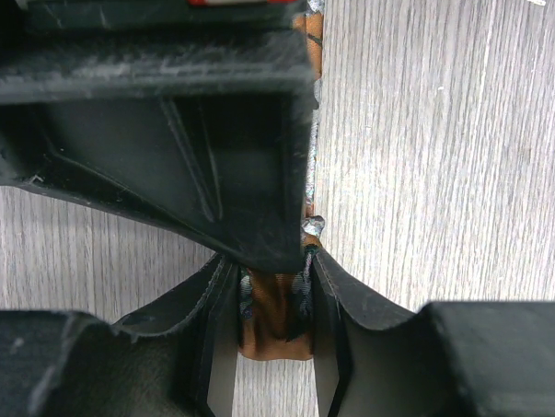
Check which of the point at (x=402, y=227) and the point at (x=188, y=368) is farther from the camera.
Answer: That's the point at (x=402, y=227).
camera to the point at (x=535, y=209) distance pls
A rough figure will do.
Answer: Roughly 16 centimeters from the viewpoint.
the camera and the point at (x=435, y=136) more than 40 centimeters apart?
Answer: No.
